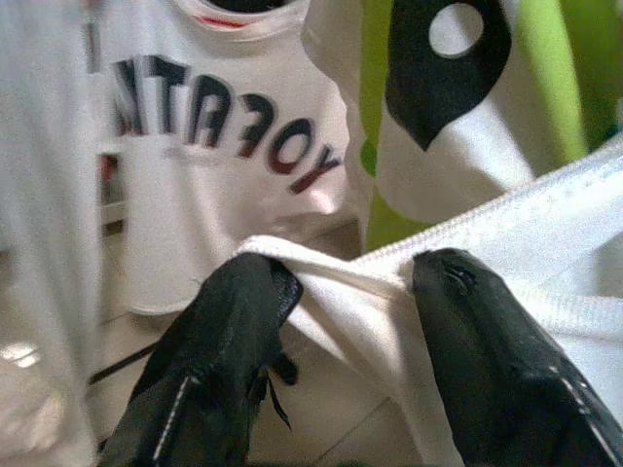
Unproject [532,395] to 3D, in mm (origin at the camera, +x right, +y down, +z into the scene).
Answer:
(33, 24, 59)

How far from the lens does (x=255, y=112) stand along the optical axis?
557 millimetres

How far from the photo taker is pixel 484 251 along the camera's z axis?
0.331ft

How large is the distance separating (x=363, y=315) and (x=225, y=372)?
4.7 cm

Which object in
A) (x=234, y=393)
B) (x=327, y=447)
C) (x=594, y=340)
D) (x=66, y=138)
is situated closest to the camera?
(x=234, y=393)

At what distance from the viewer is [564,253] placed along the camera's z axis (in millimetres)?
99

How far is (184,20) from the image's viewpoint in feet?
1.551

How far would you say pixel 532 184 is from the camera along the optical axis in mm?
100

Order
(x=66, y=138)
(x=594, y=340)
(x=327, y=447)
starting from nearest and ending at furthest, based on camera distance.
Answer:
1. (x=594, y=340)
2. (x=66, y=138)
3. (x=327, y=447)

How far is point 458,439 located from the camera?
0.073 metres

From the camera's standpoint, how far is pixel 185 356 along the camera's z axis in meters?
0.062

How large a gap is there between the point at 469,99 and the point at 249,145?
496mm

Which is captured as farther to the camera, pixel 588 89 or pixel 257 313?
pixel 588 89

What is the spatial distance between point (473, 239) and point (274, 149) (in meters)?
0.525

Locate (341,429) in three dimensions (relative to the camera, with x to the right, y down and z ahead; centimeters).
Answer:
(6.5, 43.1, 87.9)

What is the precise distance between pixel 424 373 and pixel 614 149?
0.073 meters

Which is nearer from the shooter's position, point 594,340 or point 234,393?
point 234,393

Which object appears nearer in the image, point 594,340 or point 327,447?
point 594,340

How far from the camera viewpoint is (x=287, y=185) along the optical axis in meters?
0.638

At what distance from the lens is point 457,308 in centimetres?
7.5

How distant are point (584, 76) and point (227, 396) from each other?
11.7 cm

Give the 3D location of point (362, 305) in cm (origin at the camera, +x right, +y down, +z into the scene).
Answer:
(1.3, 1.7, 10.1)

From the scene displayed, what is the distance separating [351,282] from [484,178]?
0.056 metres
